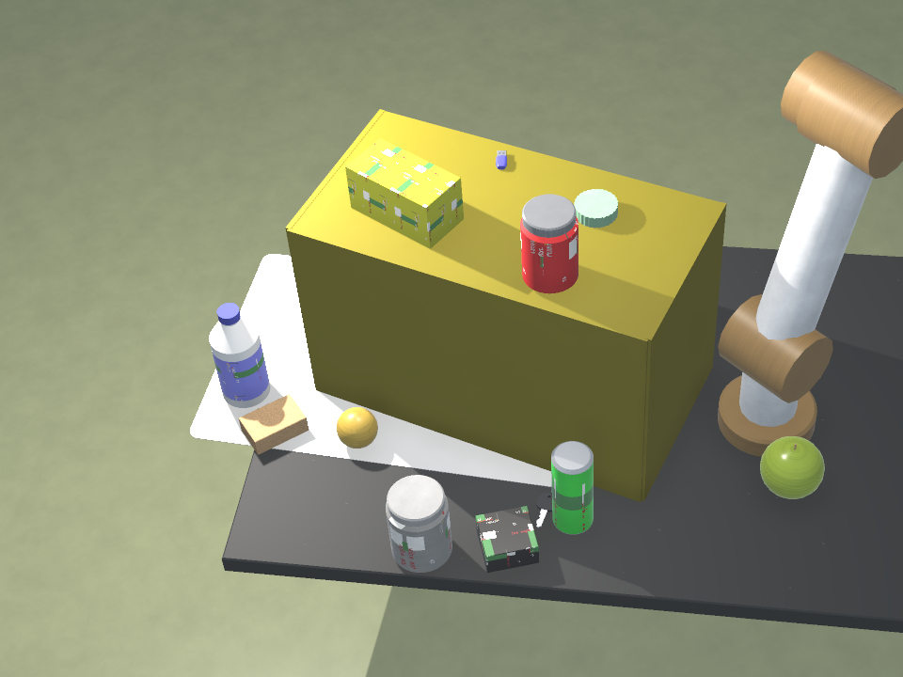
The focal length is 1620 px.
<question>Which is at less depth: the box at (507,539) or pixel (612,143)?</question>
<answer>Should be the box at (507,539).</answer>
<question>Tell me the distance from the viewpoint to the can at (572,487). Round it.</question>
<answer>Its depth is about 2.0 m.</answer>
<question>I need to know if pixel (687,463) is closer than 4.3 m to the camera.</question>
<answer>Yes.</answer>
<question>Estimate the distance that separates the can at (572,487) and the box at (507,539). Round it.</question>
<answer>Roughly 0.1 m in a straight line.</answer>
